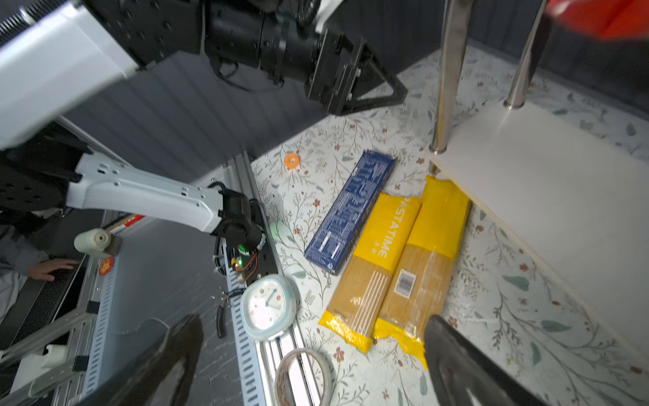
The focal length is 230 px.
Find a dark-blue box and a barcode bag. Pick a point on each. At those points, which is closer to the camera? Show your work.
Dark-blue box: pixel (332, 241), depth ≈ 44.6 cm
Barcode bag: pixel (417, 289), depth ≈ 36.2 cm
Compare the depths: 36.2 < 44.6
Closer: barcode bag
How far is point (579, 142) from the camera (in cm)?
35.7
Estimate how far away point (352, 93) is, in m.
0.224
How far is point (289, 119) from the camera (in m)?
0.718
